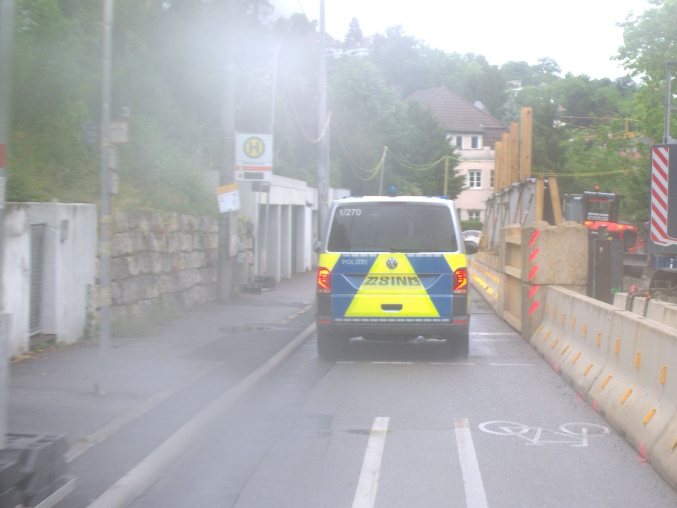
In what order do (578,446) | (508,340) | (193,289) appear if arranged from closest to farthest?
1. (578,446)
2. (508,340)
3. (193,289)

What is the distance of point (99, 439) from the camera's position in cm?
995

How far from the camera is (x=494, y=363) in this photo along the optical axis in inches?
661

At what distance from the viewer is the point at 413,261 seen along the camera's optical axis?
54.9ft

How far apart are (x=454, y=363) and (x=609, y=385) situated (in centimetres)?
384

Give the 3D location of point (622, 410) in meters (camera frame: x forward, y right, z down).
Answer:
(11.80, 2.24, 1.22)

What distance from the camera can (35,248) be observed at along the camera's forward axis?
49.6 feet

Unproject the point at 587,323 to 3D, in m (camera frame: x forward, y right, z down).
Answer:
(15.93, 2.65, 0.74)

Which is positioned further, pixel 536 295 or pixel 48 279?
pixel 536 295

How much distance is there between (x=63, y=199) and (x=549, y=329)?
6413mm

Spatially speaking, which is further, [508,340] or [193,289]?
[193,289]

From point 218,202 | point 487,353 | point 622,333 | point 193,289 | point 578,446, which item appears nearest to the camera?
point 578,446

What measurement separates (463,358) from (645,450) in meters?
6.81

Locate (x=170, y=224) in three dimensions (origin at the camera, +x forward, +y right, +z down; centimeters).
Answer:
(2431, -272, -47)

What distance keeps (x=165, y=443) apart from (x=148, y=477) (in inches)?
52.1

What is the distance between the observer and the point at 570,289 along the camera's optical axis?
18.7 m

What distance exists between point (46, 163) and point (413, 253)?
4.51 metres

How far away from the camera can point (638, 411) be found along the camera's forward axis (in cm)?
1125

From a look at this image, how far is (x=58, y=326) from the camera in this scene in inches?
664

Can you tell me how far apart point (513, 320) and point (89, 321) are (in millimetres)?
8911

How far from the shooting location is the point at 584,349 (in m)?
15.6

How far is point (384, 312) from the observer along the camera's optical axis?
16966mm

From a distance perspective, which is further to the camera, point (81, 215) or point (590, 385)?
point (81, 215)
